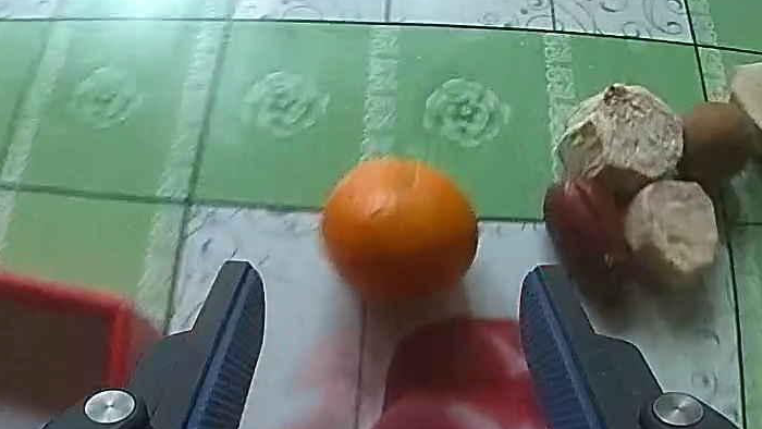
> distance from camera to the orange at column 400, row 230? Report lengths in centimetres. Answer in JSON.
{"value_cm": 13.6}
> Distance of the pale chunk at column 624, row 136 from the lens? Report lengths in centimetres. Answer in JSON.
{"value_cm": 15.7}
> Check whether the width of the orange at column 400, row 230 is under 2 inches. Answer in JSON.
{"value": true}
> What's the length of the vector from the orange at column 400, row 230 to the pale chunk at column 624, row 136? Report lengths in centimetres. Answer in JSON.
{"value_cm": 6.2}
